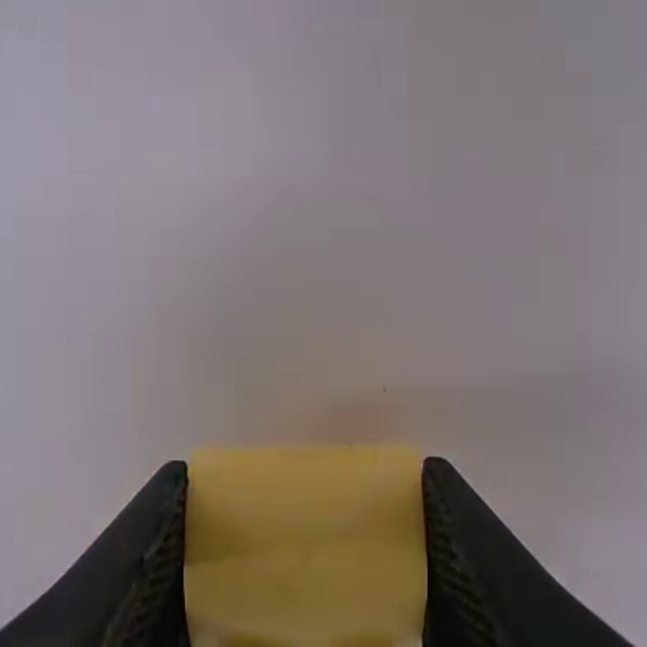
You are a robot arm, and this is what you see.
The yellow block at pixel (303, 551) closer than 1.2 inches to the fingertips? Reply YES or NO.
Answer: YES
